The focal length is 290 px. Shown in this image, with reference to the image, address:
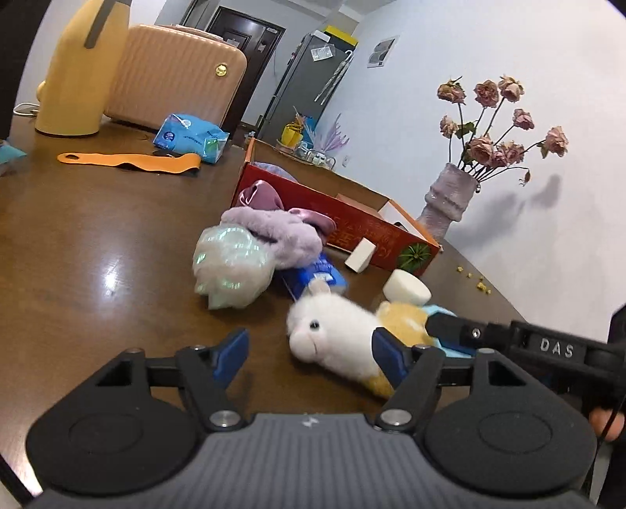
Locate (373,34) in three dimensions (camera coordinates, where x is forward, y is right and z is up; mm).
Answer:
(2297, 627, 2337)

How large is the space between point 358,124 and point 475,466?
2310 mm

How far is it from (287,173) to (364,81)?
2246 mm

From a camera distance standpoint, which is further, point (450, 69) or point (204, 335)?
point (450, 69)

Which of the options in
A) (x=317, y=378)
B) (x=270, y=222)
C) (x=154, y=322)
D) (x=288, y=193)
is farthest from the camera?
(x=288, y=193)

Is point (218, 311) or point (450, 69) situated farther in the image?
point (450, 69)

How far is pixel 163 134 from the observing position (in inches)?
17.72

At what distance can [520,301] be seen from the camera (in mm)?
705

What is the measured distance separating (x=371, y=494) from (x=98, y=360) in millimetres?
160

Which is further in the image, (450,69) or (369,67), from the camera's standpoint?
(369,67)

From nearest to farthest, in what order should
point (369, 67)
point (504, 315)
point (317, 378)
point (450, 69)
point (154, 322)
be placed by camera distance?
point (154, 322), point (317, 378), point (504, 315), point (450, 69), point (369, 67)

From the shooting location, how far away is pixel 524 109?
76.6 centimetres

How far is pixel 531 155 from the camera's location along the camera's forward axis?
2.424 feet

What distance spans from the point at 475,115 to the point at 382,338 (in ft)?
4.25

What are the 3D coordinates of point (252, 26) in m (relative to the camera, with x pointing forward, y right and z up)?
(3.451, -0.939, 3.722)

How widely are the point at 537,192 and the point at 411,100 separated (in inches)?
42.95

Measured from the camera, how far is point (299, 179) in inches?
22.47

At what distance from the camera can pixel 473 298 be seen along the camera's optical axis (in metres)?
0.57

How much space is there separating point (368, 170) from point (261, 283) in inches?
67.24

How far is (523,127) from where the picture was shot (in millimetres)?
549

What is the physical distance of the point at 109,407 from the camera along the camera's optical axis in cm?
5.2

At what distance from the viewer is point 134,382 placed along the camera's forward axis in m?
0.07

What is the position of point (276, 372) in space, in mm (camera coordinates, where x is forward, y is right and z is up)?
(189, -25, -77)
